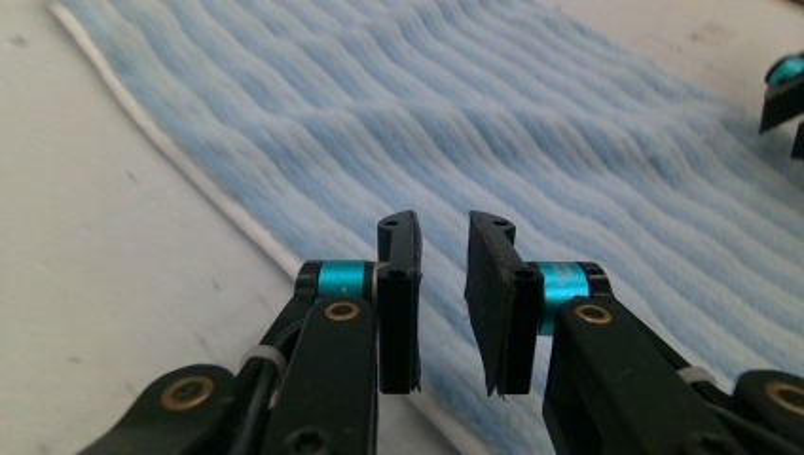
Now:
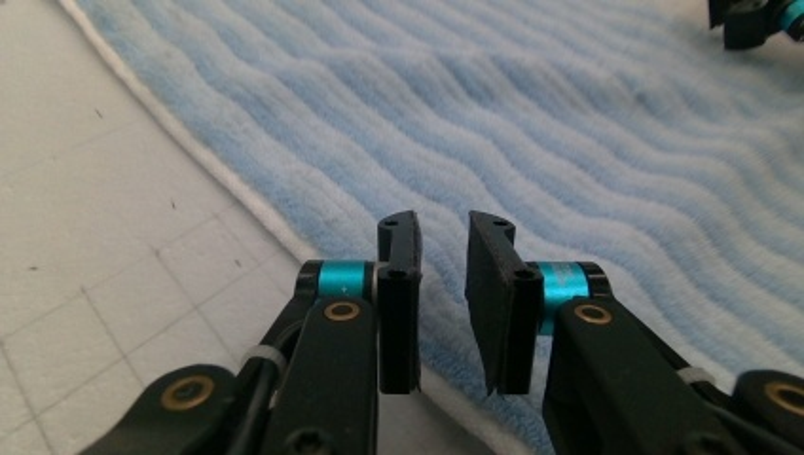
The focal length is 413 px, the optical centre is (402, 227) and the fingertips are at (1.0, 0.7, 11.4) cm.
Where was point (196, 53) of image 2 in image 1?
[218, 103]
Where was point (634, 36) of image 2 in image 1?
[641, 93]
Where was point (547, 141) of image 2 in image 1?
[567, 200]
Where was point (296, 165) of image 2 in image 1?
[329, 225]
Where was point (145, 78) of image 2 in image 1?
[165, 127]
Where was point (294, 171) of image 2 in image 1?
[326, 231]
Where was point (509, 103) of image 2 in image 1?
[531, 162]
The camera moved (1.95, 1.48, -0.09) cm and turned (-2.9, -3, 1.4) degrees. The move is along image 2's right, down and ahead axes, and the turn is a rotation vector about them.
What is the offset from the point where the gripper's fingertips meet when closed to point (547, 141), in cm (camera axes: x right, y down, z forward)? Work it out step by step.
In image 1: (567, 200)
Lens distortion: small
Corrected for the turn = (567, 200) rotated by (2.9, 3, -1.4) degrees = (593, 174)
Shift in x = 593 - 547 = 46 px
Pixels from centre = 593 - 402 = 191 px
Depth = (focal length · move right - pixels from centre · move ahead) / shift = (413 · 1.95 - 191 · (-0.09)) / 46 = (805.35 - (-17.19)) / 46 = 822.54 / 46 = 17.9 cm
Right of the camera = (x - centre x) · depth / focal length = (547 - 402) · 17.9 / 413 = 6.3 cm
Down from the camera = (y - centre y) · depth / focal length = (141 - 227) · 17.9 / 413 = -3.7 cm
From the fingertips = (right, down, depth) - fingertips = (6.3, -3.7, 17.9) - (1.0, 0.7, 11.4) = (5.3, -4.4, 6.5) cm
Between the fingers? no
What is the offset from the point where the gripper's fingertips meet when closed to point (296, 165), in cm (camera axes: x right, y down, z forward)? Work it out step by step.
In image 1: (329, 225)
Lens distortion: small
Corrected for the turn = (329, 225) rotated by (2.9, 3, -1.4) degrees = (351, 206)
Shift in x = 351 - 296 = 55 px
Pixels from centre = 351 - 402 = -51 px
Depth = (focal length · move right - pixels from centre · move ahead) / shift = (413 · 1.95 - (-51) · (-0.09)) / 55 = (805.35 - 4.59) / 55 = 800.76 / 55 = 14.6 cm
Right of the camera = (x - centre x) · depth / focal length = (296 - 402) · 14.6 / 413 = -3.7 cm
Down from the camera = (y - centre y) · depth / focal length = (165 - 227) · 14.6 / 413 = -2.2 cm
From the fingertips = (right, down, depth) - fingertips = (-3.7, -2.2, 14.6) - (1.0, 0.7, 11.4) = (-4.7, -2.9, 3.2) cm
Between the fingers? no
